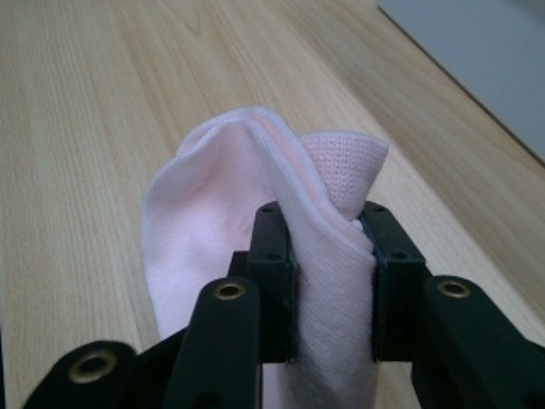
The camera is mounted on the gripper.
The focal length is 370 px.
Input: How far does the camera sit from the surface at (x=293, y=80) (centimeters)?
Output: 20.1 cm
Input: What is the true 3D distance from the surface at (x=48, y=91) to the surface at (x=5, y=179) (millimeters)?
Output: 60 mm
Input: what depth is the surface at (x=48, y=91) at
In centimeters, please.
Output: 21.3 cm
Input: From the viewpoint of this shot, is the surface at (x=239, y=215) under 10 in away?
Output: yes
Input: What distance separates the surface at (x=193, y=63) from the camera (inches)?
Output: 8.5 in
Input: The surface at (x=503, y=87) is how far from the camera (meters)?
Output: 0.161 m
